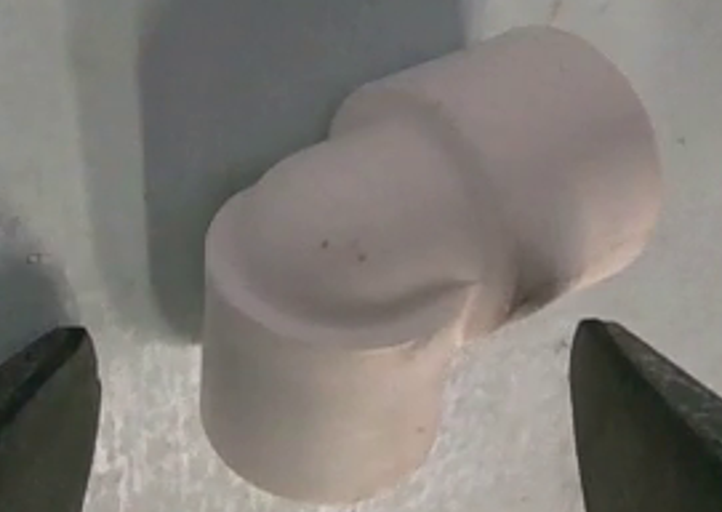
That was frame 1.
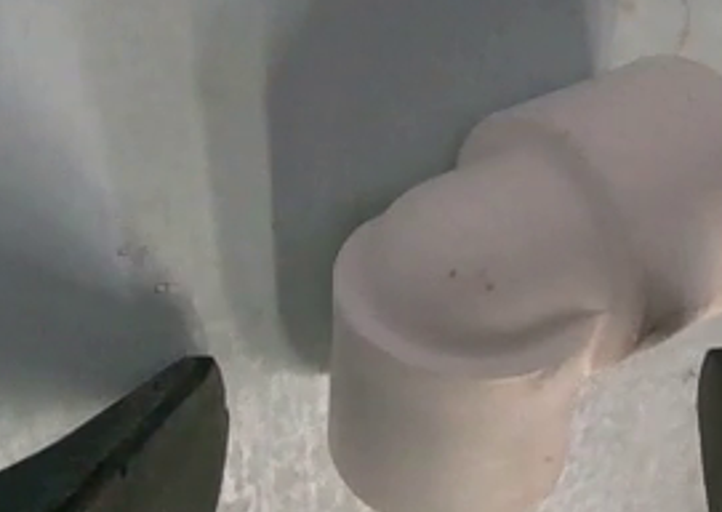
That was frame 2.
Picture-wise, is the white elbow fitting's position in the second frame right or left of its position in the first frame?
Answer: Right
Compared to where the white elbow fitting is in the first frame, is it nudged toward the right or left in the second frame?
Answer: Right
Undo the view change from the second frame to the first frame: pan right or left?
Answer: Left
